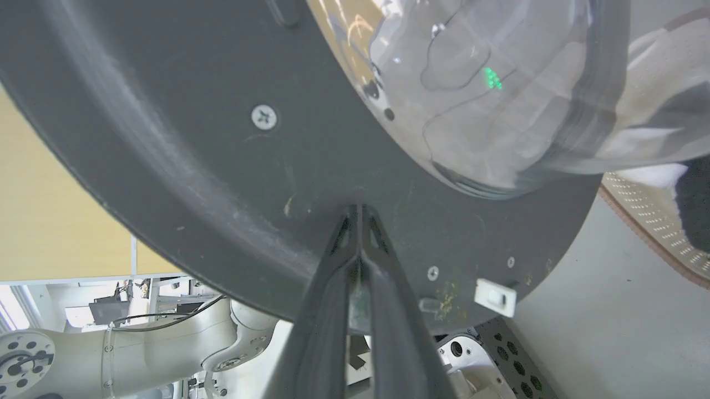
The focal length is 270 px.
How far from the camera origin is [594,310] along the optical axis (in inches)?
17.93

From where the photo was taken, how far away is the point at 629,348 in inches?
16.17

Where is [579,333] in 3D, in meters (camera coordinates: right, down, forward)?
(0.406, 0.249, 0.467)

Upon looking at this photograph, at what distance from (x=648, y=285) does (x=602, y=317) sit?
8.8 centimetres

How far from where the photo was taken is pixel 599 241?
0.46 meters

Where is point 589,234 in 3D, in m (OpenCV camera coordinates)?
(0.427, 0.071, 0.476)

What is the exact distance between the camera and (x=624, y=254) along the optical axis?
43.2 cm

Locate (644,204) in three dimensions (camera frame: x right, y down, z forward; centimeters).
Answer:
(39.7, 1.3, 35.1)

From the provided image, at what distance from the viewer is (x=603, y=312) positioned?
1.464 feet

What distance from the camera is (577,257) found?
19.14 inches

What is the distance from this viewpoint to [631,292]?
1.377 feet

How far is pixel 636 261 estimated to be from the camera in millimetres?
418

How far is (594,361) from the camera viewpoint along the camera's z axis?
1.440ft
